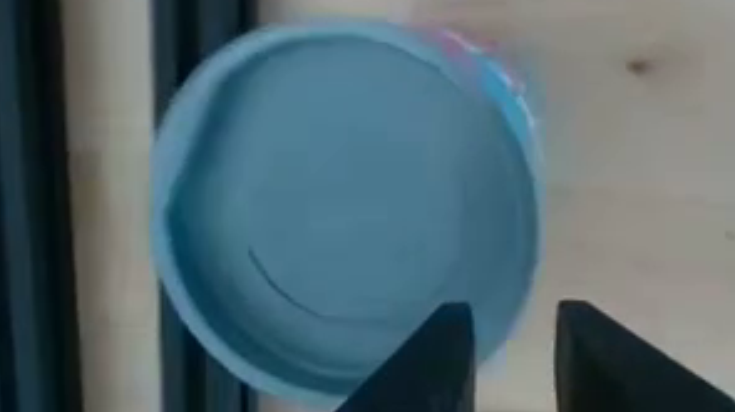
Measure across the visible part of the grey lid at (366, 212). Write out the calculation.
Physical size ≈ 6.2 cm
Endpoints: (155, 212), (537, 212)
Size in the image = 537 - 155 = 382 px
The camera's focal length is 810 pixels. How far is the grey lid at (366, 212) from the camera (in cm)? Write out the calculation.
Distance = focal length * physical size / size in the image = 810 * 6.2 / 382 = 13.1 cm
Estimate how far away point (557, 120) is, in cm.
20.5
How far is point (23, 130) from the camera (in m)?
0.208
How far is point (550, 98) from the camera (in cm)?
20.4
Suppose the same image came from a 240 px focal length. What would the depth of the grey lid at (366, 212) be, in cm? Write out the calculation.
Distance = focal length * physical size / size in the image = 240 * 6.2 / 382 = 3.9 cm
